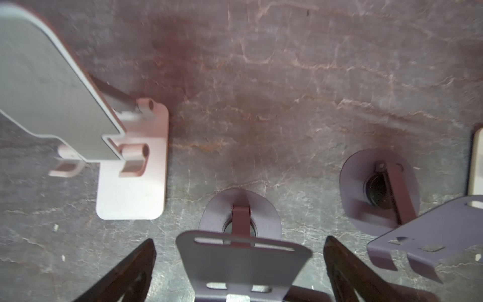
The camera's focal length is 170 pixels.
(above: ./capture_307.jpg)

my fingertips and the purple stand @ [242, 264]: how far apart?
roughly 1.5 cm
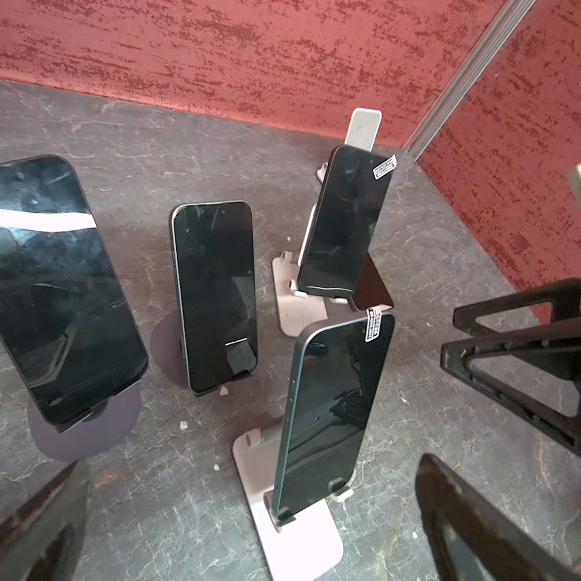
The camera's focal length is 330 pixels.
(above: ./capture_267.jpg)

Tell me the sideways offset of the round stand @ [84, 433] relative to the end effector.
I'd say 13.5 cm to the left.
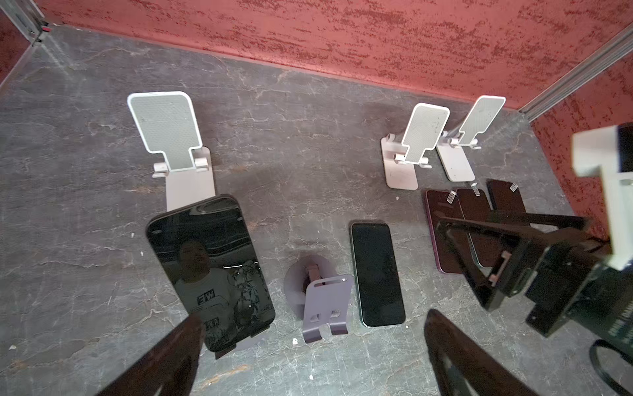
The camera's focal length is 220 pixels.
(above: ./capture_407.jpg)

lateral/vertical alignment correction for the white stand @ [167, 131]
Translate 18.4 cm to the left and 3.0 cm up.
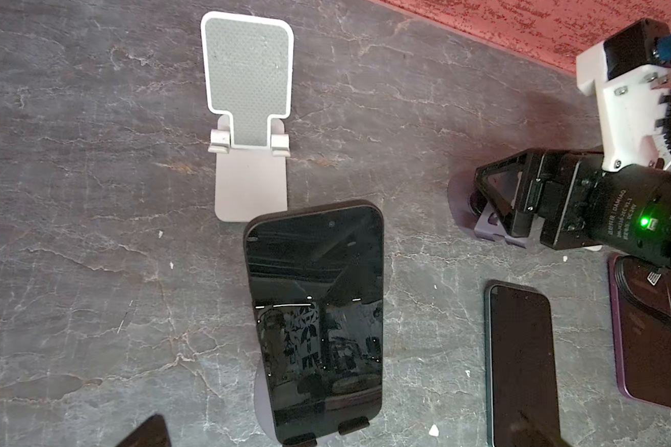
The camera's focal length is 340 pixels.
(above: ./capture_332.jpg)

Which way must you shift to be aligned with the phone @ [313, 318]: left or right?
Going by the photo, left.
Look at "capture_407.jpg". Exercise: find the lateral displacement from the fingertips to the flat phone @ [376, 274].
Best guess: 9.8 cm to the right.
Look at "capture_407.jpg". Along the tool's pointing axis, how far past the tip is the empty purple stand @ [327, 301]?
Something like 12.3 cm.
